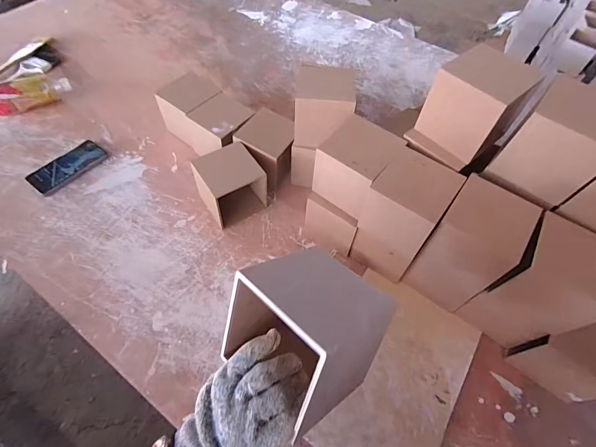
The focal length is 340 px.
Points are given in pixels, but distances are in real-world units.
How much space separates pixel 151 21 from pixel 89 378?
125.0 centimetres

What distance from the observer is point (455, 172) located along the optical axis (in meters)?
0.52

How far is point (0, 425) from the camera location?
1.13 metres

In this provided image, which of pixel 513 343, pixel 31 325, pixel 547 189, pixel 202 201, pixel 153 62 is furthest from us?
pixel 31 325

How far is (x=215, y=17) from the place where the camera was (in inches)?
44.05

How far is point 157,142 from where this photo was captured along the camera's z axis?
83.6 cm

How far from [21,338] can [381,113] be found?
5.058 feet

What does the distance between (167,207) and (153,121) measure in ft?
0.95

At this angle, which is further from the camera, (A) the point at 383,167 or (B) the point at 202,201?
(B) the point at 202,201

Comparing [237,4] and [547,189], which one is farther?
[237,4]

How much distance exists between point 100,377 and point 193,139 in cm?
97.5

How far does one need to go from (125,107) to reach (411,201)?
788 mm

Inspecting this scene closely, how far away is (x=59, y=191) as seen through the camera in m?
0.74

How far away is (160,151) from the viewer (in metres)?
0.82

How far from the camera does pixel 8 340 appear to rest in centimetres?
129.4

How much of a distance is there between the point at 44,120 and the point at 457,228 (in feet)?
3.24

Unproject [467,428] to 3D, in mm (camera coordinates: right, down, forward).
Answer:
(269, 325, 531)

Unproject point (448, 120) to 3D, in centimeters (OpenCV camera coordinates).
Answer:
(23.0, -15.8, 51.4)

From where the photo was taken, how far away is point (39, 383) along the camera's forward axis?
1194 mm

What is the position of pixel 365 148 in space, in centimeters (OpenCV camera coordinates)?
(11.1, -12.3, 55.4)

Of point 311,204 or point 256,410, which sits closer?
point 256,410

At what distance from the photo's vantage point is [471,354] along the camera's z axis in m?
0.58

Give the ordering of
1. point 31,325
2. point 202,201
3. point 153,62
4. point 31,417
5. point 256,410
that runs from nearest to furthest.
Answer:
point 256,410, point 202,201, point 153,62, point 31,417, point 31,325
